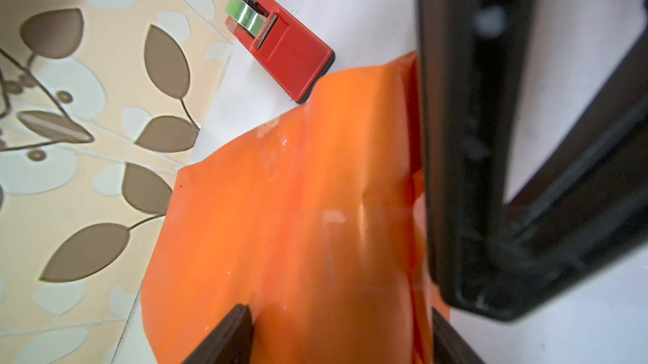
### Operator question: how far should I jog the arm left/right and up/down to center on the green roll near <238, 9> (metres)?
Left by 0.10 metres and up by 0.13 metres.

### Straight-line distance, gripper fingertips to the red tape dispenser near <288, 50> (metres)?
0.22 metres.

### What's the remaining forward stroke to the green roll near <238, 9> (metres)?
0.24 metres.

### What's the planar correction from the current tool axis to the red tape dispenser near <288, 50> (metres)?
Left by 0.04 metres and up by 0.09 metres.

